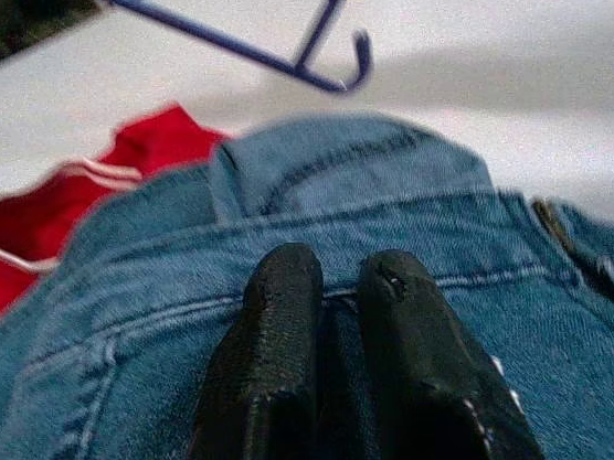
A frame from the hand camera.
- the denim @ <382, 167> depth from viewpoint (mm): 144
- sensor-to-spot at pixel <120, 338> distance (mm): 100
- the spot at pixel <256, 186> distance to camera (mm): 146
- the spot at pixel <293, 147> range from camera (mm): 152
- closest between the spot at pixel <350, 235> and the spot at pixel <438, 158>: spot at pixel <350, 235>
